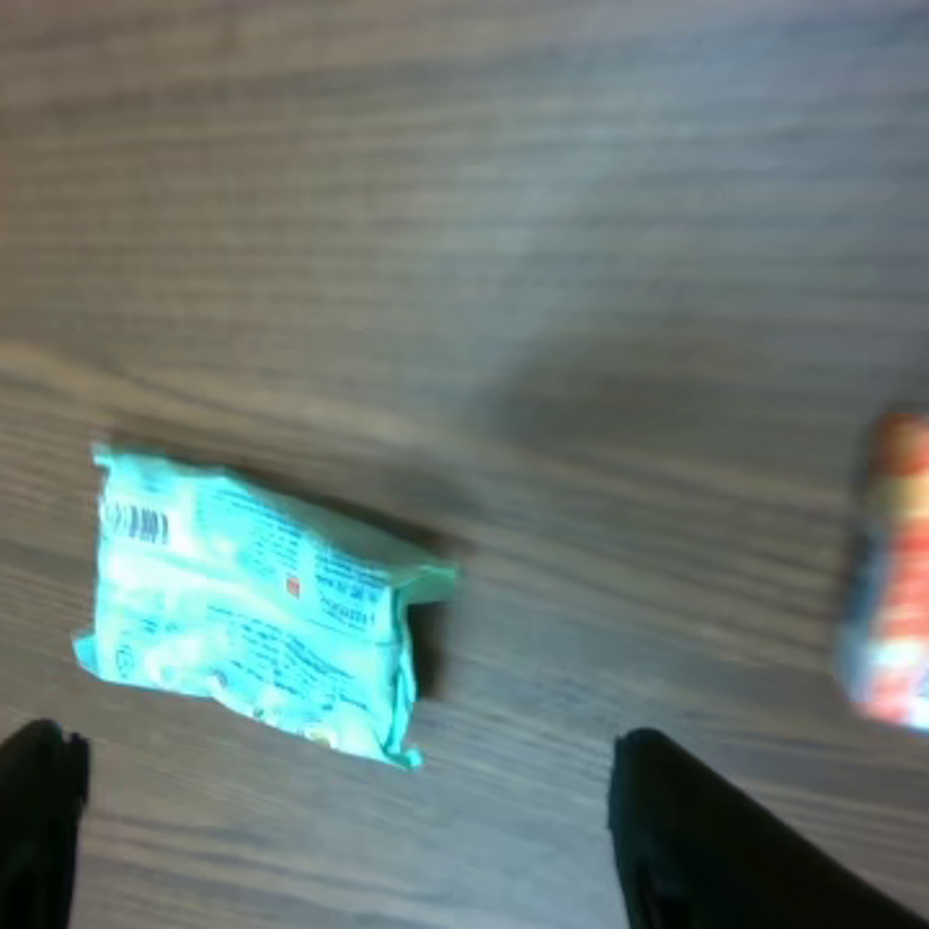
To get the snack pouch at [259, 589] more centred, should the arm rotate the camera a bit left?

yes

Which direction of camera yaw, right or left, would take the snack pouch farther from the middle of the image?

right

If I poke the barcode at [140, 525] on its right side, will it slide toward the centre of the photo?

no

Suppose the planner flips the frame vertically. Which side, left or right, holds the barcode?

left

